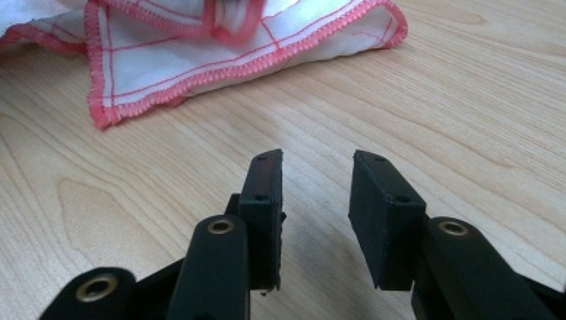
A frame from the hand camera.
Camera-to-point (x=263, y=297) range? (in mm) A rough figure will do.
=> 110 mm
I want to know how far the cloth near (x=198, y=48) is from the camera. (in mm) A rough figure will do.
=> 159 mm
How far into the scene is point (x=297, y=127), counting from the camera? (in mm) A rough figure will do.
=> 149 mm
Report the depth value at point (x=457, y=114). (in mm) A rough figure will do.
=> 151 mm
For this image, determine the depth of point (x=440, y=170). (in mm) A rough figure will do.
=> 135 mm
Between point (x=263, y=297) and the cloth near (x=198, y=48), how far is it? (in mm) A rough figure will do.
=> 120 mm
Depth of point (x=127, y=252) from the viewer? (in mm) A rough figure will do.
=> 119 mm
